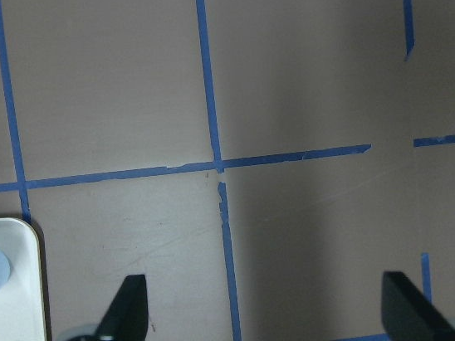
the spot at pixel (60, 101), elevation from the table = 0.000 m
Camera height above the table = 0.466 m
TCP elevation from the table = 0.310 m
